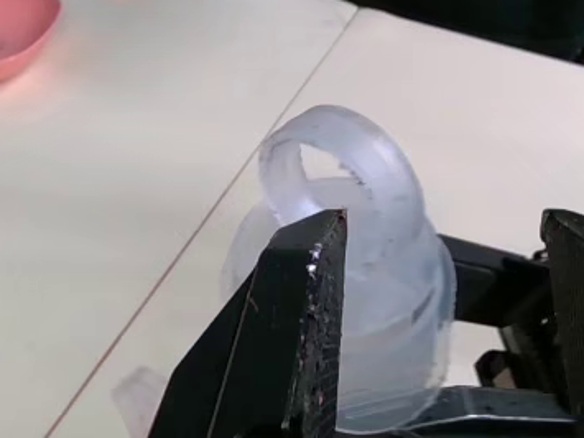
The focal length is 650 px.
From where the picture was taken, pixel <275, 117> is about twenty-one inches away.
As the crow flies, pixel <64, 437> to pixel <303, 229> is eleven inches.
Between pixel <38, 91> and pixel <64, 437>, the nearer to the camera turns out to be pixel <64, 437>.
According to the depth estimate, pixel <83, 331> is fourteen inches from the camera.
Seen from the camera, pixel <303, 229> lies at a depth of four inches.
